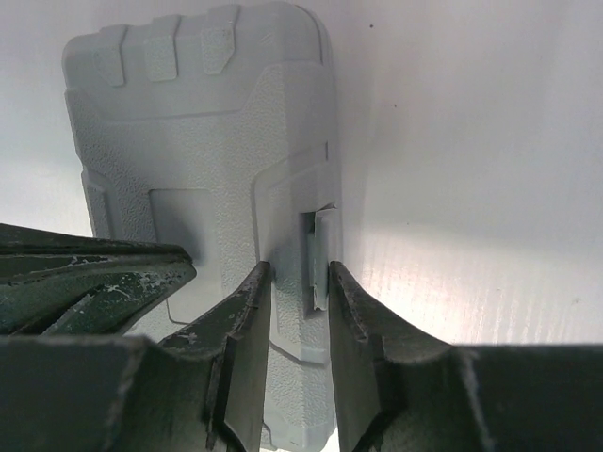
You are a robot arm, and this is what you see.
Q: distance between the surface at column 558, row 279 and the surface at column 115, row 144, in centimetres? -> 20.1 cm
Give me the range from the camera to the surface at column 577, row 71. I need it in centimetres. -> 13.9 cm
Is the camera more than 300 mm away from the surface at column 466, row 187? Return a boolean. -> false
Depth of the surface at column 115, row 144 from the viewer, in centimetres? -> 15.8 cm
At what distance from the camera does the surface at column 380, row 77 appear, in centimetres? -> 16.1 cm
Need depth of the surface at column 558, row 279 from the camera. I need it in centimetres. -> 15.8 cm
